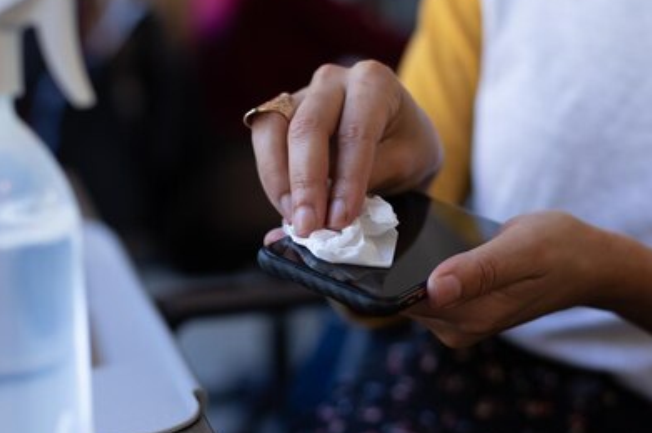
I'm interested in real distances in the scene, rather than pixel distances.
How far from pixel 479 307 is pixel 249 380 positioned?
157 centimetres

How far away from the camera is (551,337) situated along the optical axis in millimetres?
808

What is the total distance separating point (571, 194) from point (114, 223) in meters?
2.23

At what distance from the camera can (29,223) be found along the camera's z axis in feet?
1.24

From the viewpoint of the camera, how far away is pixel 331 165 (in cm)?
53

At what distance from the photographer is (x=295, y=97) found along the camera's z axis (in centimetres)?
55

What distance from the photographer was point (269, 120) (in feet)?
1.72

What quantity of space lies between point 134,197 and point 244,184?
33.4 inches

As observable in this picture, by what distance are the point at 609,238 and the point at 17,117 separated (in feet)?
1.18

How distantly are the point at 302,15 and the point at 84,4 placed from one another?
1524mm

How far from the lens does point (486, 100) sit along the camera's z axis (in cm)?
86

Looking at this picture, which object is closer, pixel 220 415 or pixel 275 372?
pixel 275 372

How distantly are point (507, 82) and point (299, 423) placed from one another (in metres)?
0.36

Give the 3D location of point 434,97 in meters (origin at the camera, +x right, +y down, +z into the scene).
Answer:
(0.10, -0.11, 0.88)

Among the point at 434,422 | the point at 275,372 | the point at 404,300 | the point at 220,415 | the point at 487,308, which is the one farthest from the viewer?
the point at 220,415

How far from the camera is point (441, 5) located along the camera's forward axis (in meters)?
0.91

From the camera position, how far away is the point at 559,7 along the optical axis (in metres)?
0.83

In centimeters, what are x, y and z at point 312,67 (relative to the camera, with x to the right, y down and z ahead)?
(-3, -35, 232)

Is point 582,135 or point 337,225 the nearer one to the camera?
point 337,225

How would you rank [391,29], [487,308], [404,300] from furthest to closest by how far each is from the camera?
[391,29]
[487,308]
[404,300]

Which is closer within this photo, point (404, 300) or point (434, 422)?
point (404, 300)

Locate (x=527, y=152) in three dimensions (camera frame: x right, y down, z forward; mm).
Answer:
(164, -52, 813)

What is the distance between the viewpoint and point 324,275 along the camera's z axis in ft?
1.48
